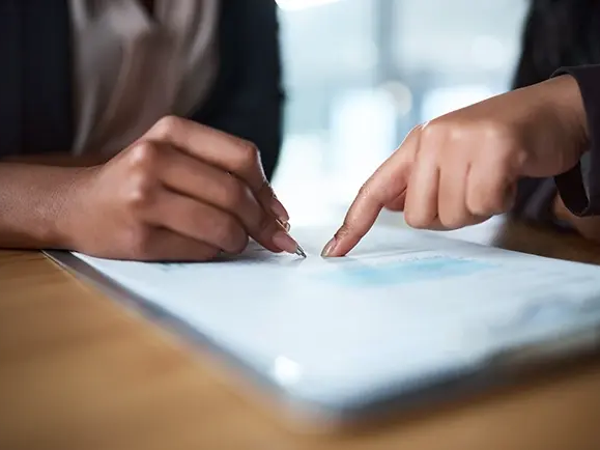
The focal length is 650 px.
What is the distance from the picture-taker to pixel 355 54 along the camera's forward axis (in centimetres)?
326

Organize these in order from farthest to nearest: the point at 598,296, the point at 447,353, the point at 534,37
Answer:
1. the point at 534,37
2. the point at 598,296
3. the point at 447,353

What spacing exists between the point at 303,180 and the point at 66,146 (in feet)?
7.55

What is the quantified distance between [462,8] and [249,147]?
9.37 feet

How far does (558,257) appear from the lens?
50cm

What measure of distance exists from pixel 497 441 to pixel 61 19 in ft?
2.63

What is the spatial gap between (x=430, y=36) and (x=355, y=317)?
10.1 ft

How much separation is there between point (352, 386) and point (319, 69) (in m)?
3.19

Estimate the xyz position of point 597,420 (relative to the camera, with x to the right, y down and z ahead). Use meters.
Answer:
(0.10, 0.07, 0.22)

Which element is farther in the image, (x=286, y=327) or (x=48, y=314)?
(x=48, y=314)

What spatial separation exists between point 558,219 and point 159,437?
580mm

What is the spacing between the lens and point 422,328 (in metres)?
0.27

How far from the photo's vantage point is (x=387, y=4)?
3.24m

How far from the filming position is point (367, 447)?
0.67ft

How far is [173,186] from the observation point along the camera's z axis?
0.45 metres

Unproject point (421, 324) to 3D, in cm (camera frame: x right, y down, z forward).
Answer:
(5, 4, 28)

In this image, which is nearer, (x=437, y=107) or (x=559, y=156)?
(x=559, y=156)

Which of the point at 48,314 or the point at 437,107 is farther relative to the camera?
the point at 437,107

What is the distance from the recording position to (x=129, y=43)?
0.86 m

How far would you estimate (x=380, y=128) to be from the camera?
3.29 meters

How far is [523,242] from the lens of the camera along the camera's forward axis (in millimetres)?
583

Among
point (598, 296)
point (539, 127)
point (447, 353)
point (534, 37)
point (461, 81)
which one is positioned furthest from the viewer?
point (461, 81)

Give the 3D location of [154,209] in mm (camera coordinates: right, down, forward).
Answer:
(-99, -10, 448)
